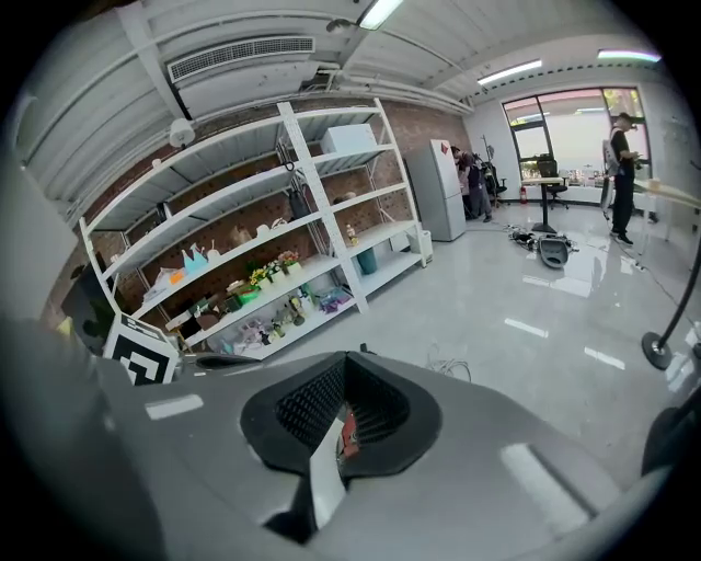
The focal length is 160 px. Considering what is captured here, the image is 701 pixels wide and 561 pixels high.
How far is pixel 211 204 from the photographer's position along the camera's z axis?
0.848 m

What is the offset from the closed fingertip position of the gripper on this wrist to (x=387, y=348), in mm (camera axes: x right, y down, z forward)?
(239, 399, 895)

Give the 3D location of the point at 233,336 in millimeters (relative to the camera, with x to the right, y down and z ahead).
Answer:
(-1201, 602, 1448)

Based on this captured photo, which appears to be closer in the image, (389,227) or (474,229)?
(389,227)

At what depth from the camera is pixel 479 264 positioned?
54.77 inches

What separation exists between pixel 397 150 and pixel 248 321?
83.72 inches

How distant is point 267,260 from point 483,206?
11.393ft

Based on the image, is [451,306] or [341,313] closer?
[451,306]

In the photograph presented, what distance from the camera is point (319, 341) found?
1.290 m

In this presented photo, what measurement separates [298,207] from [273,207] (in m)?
0.581

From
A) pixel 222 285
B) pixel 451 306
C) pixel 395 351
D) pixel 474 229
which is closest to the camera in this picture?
pixel 395 351

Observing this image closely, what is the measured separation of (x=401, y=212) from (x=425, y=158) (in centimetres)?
76.8

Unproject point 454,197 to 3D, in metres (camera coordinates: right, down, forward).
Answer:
(1.367, -1.069, 1.869)

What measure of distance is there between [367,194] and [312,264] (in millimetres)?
724

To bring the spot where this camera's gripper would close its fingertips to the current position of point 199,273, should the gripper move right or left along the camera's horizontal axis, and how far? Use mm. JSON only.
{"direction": "left", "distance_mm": 937}

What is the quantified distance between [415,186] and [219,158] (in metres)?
2.246

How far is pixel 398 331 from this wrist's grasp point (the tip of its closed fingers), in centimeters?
109.8

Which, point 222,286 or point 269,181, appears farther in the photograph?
point 222,286

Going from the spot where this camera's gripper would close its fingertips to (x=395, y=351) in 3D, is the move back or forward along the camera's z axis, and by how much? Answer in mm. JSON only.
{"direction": "forward", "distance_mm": 856}

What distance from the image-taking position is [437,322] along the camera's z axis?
1.030 meters

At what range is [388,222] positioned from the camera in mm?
1834

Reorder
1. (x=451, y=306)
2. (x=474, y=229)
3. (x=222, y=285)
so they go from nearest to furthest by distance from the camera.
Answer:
(x=451, y=306) < (x=222, y=285) < (x=474, y=229)

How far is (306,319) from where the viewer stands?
4.432 feet

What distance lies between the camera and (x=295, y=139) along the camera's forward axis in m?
0.898

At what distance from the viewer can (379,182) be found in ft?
6.262

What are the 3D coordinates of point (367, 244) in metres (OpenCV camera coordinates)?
(0.139, -0.279, 1.360)

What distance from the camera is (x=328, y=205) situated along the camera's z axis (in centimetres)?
111.1
